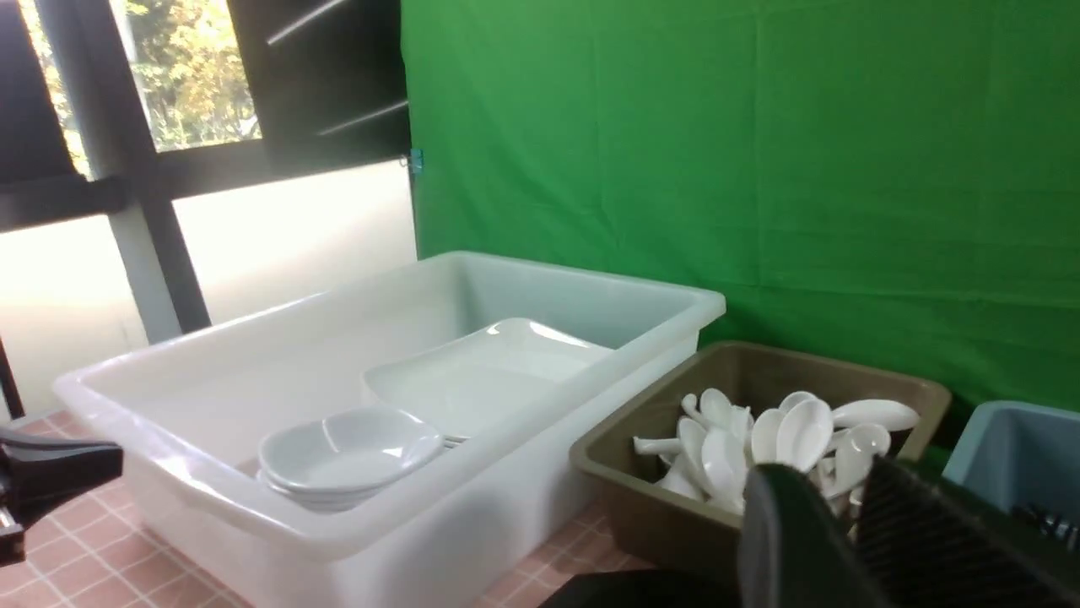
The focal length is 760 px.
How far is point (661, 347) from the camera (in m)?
0.690
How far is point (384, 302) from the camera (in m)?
0.898
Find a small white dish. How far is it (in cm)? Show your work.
Position in the image: (354, 450)
Endpoints: (267, 476), (435, 428)
Size in pixels = √((435 − 267)² + (476 − 428)²) = 175 px
True size ≈ 12.2 cm
Distance = focal length × true size ÷ size in pixels = 760 × 12.2 ÷ 175 = 53.0 cm
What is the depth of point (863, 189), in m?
0.685
